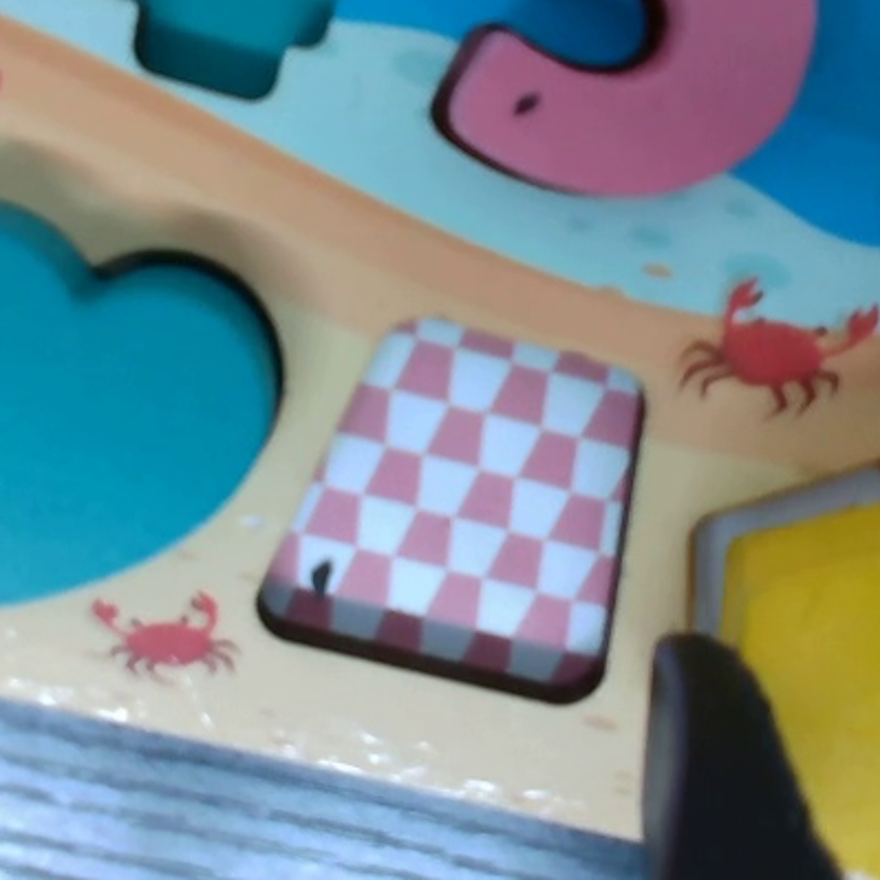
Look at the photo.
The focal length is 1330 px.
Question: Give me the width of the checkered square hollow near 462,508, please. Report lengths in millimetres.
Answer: 24 millimetres.

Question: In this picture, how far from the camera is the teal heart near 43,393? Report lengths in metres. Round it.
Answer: 0.09 metres.

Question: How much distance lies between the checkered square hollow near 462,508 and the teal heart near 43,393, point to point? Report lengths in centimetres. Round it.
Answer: 3 centimetres.

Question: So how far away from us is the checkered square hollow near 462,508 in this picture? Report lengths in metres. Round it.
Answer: 0.10 metres.

